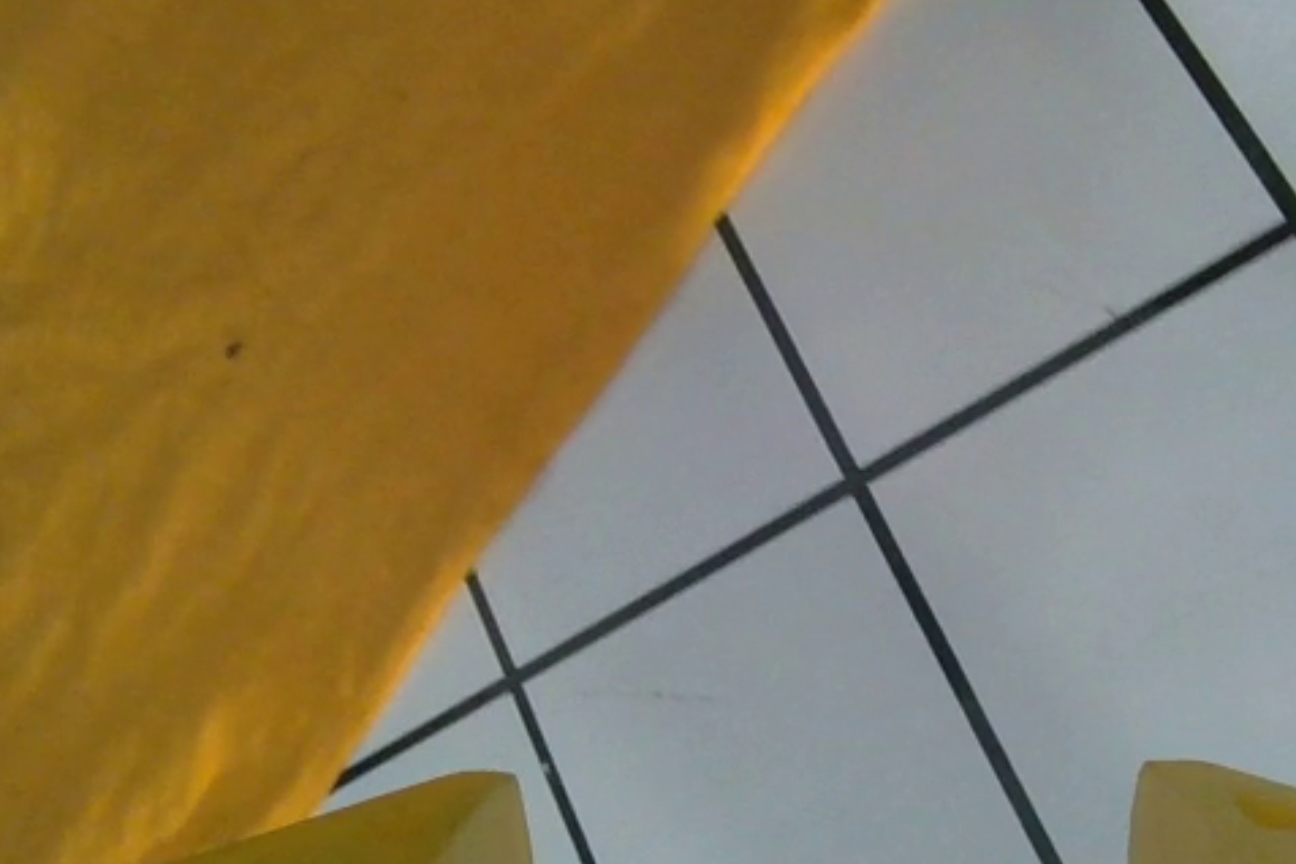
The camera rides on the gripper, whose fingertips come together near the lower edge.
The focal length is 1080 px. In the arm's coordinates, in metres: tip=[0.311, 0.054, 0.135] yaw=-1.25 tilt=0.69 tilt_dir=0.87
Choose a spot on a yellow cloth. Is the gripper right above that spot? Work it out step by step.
Yellow cloth: pixel (360, 82)
Spot straight below the gripper: (1080, 667)
Offset right in the image ≈ -0.181 m
Offset up in the image ≈ 0.150 m
Image right, in the arm's axes = (cos(yaw), sin(yaw)) = (cos(-1.25), sin(-1.25)) = (0.315, -0.949)
Image up, in the arm's axes = (-sin(yaw), cos(yaw)) = (0.949, 0.315)
Move = offset right * image right + offset up * image up = -0.181 * (0.315, -0.949) + 0.150 * (0.949, 0.315) = (0.085, 0.219) m
Target = tip + move = (0.311, 0.054) + (0.085, 0.219) = (0.396, 0.273) m
Length of the move = sqrt(0.085^2 + 0.219^2) = 0.235 m
Lined up (within 0.02 m)? 0.235 >= 0.02, so no
